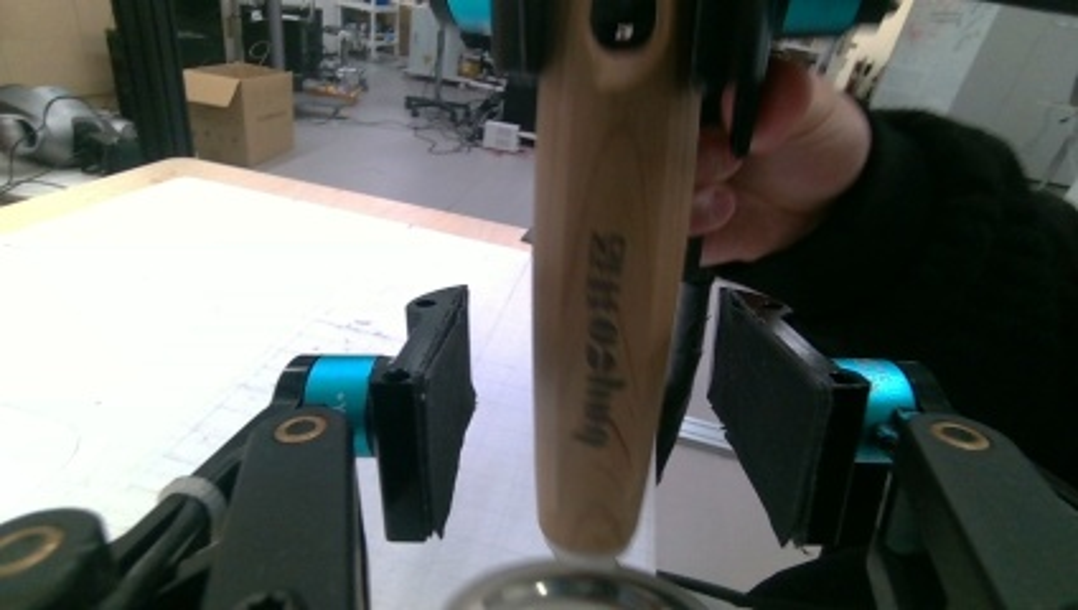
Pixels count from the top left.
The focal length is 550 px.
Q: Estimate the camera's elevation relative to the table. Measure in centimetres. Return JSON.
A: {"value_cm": 22.0}
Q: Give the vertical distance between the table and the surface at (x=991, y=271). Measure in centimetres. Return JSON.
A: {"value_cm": 15.6}
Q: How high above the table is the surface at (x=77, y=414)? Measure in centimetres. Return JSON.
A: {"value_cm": 0.0}
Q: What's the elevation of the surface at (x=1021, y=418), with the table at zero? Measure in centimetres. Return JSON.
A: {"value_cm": 10.2}
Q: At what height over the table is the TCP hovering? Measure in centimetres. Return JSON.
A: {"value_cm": 16.0}
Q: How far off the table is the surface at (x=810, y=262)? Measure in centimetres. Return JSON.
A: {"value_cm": 14.5}
